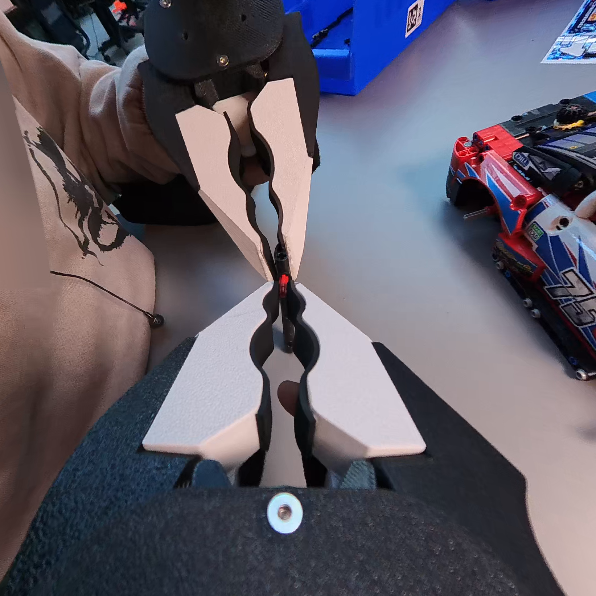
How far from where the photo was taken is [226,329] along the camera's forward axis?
0.320 ft

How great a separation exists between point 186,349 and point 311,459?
0.409 feet

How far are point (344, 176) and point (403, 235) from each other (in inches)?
4.07

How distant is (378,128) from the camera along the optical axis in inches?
13.40

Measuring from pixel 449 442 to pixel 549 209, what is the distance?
17.9cm

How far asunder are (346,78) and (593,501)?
43.5cm

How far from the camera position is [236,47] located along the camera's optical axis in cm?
15.1

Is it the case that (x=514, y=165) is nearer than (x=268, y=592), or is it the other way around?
(x=268, y=592)

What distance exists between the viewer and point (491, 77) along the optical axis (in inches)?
13.38

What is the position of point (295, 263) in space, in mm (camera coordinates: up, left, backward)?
(18, 2, -158)

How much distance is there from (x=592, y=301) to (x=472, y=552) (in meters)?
0.17

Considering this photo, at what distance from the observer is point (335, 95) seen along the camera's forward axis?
0.41m

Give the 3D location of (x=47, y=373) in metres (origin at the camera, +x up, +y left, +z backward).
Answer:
(-0.048, 0.156, -0.174)

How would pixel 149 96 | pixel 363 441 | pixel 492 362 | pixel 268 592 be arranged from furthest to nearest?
pixel 492 362
pixel 149 96
pixel 363 441
pixel 268 592

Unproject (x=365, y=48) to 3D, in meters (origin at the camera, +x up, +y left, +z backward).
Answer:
(0.289, -0.078, -0.357)

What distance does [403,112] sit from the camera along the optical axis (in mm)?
345

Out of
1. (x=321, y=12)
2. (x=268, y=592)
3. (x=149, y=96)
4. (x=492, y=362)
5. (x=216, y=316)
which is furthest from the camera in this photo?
(x=321, y=12)

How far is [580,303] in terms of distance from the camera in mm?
164

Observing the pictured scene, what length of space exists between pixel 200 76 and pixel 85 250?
0.17 m

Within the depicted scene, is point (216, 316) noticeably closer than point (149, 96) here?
No

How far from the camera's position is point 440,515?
49 mm

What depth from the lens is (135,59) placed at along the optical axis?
0.23 meters
